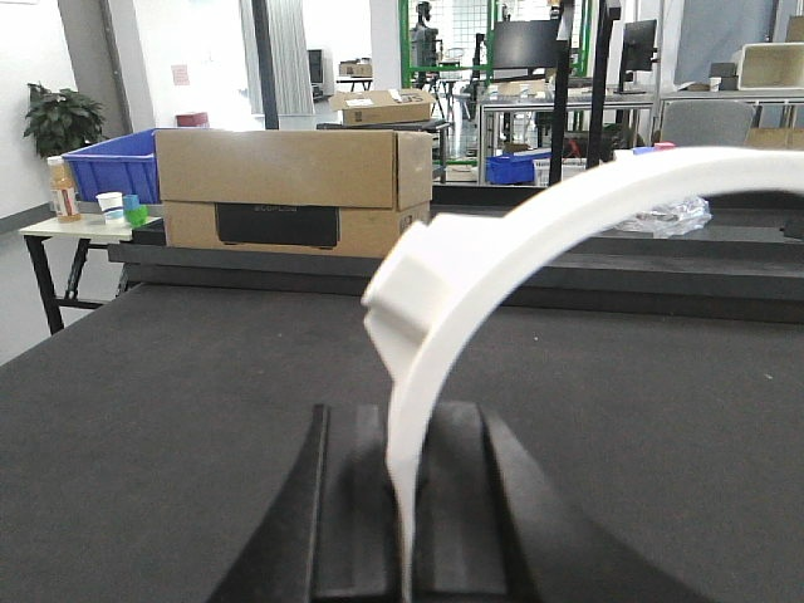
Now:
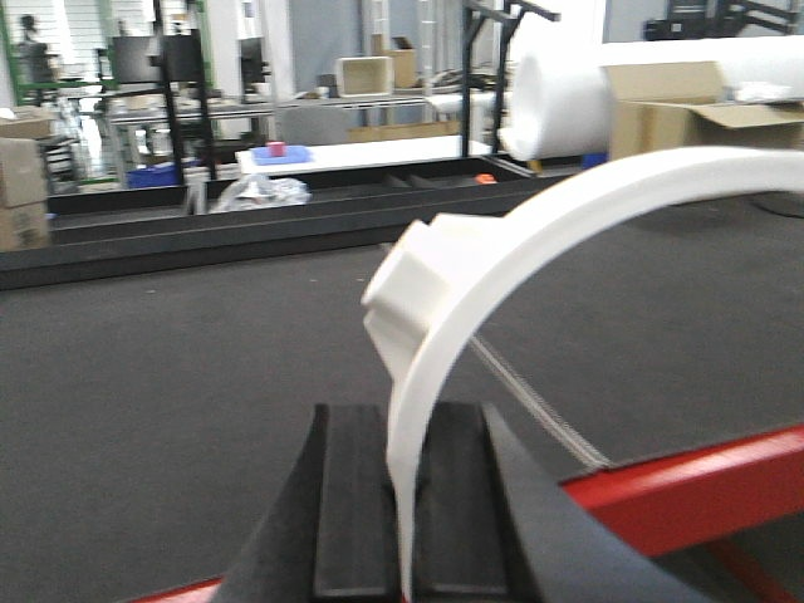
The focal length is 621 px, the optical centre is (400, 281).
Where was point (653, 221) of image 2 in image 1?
out of view
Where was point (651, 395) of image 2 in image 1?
out of view
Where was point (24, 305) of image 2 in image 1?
[148, 303]
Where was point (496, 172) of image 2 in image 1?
hidden
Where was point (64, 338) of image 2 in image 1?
[178, 346]
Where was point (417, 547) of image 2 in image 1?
on the gripper
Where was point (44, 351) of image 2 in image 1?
[156, 359]
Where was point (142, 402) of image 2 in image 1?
[240, 438]
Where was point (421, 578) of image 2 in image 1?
on the gripper
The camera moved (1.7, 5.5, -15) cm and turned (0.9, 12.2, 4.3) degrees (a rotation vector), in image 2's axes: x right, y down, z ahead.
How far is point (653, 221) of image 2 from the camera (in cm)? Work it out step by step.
Same point in image 1: out of view, so can't triangulate
Estimated depth ≈ 145.4 cm
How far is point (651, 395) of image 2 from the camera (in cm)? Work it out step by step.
Same point in image 1: out of view, so can't triangulate
Estimated depth ≈ 79.2 cm
